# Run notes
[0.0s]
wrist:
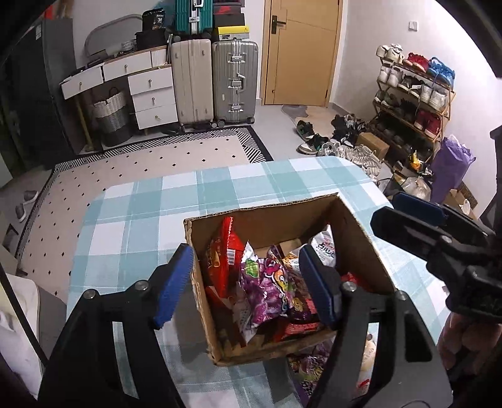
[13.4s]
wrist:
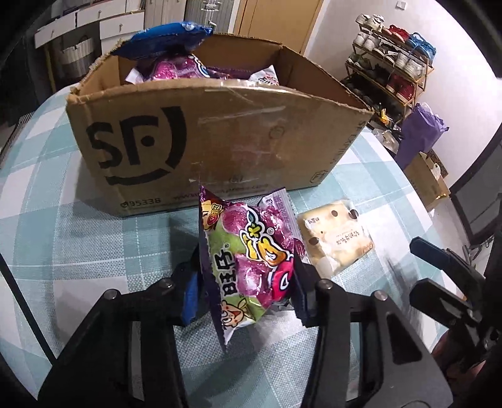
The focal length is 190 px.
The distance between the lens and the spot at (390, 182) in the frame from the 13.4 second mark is 25.7cm.
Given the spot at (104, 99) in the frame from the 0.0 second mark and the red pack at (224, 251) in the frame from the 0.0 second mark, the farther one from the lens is the spot at (104, 99) in the frame from the 0.0 second mark.
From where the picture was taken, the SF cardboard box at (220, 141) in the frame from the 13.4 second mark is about 10.5cm away.
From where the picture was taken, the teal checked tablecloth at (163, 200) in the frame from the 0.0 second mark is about 41.5cm away.
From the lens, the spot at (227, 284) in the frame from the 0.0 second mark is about 23.3cm away.
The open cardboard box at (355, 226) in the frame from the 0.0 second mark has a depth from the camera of 24.7cm.
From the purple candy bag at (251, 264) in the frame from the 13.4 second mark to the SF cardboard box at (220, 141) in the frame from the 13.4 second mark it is 6.7cm.
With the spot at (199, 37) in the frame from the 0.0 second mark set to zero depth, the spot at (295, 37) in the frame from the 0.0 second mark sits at 48.4cm.
